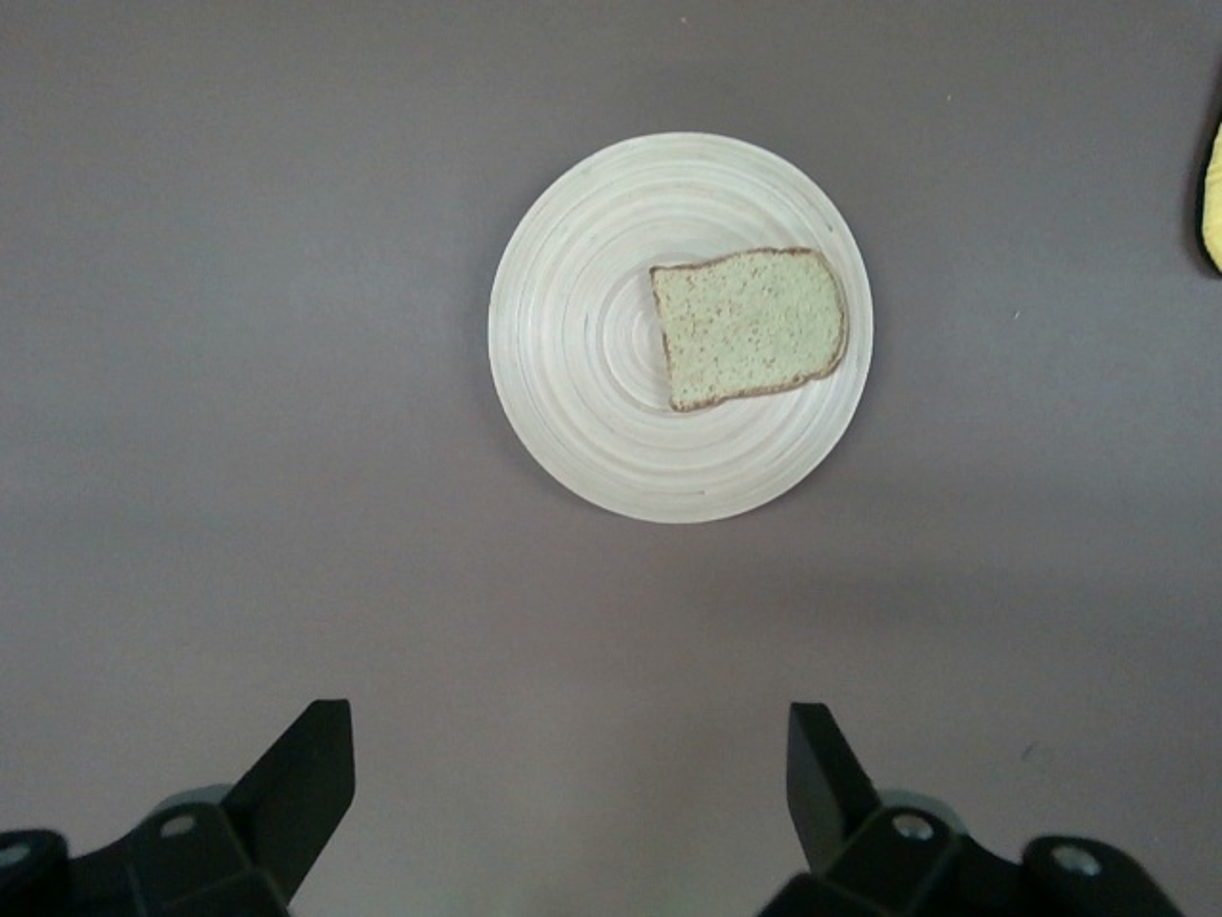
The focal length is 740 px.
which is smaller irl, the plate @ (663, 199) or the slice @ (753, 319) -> The slice
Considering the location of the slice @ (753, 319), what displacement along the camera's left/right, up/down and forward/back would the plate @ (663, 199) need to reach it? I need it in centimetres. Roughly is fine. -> Right 7 cm; down 10 cm; back 0 cm
